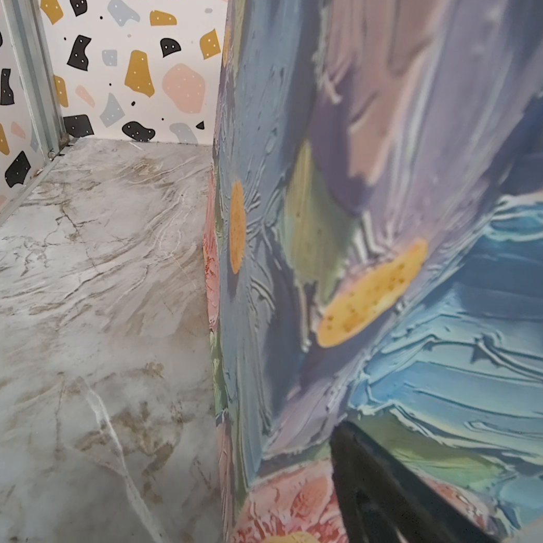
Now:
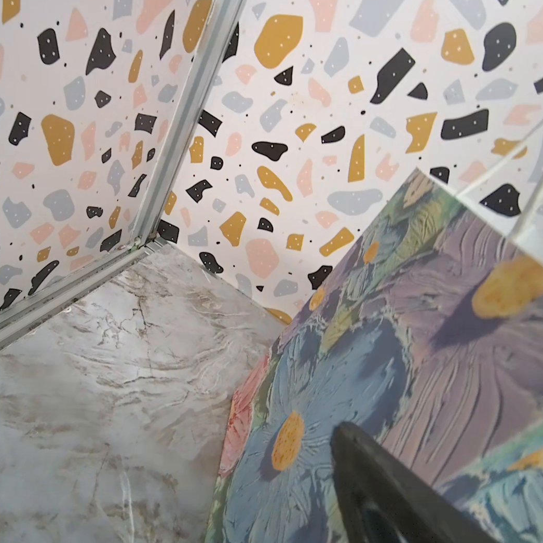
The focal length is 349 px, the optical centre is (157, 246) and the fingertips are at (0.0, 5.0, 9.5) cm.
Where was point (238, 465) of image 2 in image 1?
[219, 305]
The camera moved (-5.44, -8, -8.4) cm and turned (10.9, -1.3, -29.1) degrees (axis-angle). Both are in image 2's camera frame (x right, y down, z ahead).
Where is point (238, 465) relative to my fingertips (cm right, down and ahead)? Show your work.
Same point in image 1: (219, 305)
Lens distortion: small, but non-square pixels can throw off triangulation
Depth by eye ≈ 27.8 cm
Right of the camera ≈ 6.4 cm
Down from the camera ≈ 16.3 cm
From the fingertips = (right, down, depth) - fingertips = (6.4, 16.3, 27.8) - (0.0, 5.0, 9.5) = (6.4, 11.3, 18.3) cm
Between the fingers? no
